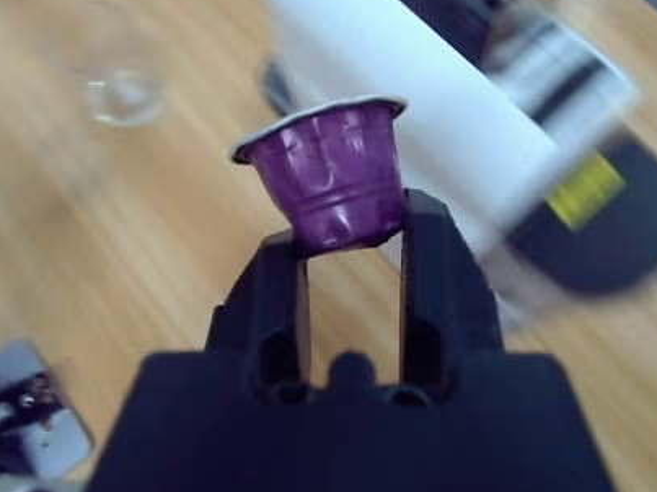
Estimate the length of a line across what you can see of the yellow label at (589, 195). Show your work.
Real size ≈ 2.3 cm
Opposite edges: (571, 176), (601, 208)
Size in pixels = √((601 - 571)² + (208 - 176)²) = 44 px
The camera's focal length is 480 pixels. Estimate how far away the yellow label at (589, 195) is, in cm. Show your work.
Depth = focal length × real size / size in pixels = 480 × 2.3 / 44 = 25.1 cm
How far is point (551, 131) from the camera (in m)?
0.22
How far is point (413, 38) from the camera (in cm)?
23.9
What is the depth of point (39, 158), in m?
0.44
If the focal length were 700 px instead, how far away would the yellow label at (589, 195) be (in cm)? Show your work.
Depth = focal length × real size / size in pixels = 700 × 2.3 / 44 = 36.6 cm
